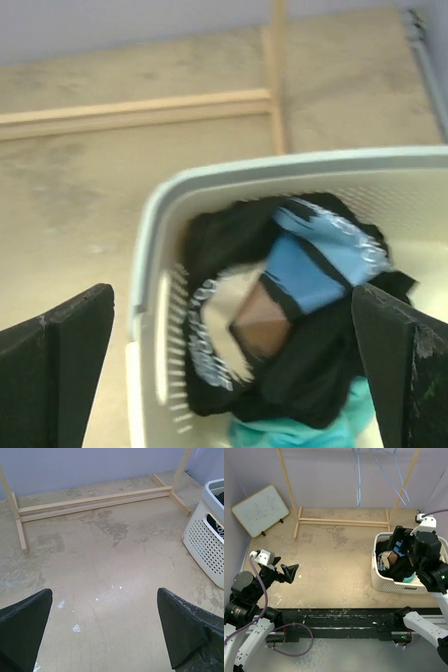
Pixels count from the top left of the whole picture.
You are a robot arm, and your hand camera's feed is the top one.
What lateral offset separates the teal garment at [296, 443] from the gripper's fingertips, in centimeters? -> 5.6 cm to the right to line up with the teal garment at [296, 443].
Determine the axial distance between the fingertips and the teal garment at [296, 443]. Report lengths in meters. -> Approximately 0.009 m.
